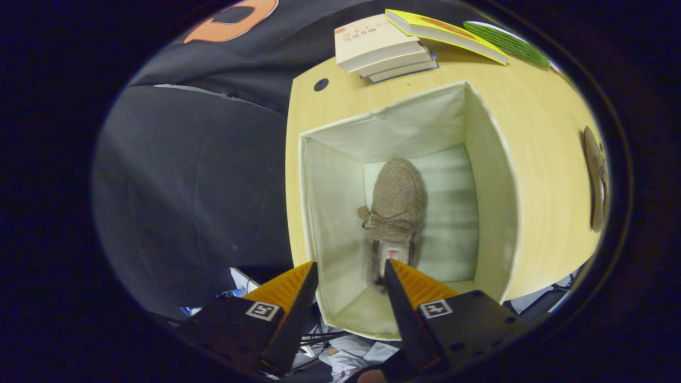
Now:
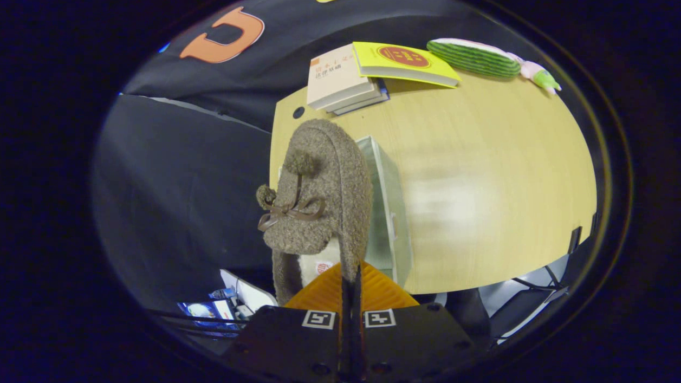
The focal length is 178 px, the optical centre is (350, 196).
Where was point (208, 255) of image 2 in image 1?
[217, 253]
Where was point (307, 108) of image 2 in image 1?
[332, 78]
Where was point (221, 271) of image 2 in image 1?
[232, 270]
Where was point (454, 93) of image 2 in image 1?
[508, 72]
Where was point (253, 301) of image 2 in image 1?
hidden
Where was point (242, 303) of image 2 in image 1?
hidden
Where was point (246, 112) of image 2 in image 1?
[258, 93]
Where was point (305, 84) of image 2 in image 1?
[328, 55]
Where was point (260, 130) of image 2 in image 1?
[274, 112]
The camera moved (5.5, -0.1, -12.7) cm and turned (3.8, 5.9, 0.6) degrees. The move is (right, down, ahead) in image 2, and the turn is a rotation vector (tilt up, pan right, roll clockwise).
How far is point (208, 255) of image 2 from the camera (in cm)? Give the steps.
Same point in image 1: (217, 253)
Lens distortion: too large to triangulate
Estimated depth ~ 65.4 cm
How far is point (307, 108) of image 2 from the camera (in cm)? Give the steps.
Same point in image 1: (332, 78)
Lens distortion: too large to triangulate
Estimated depth ~ 55.9 cm
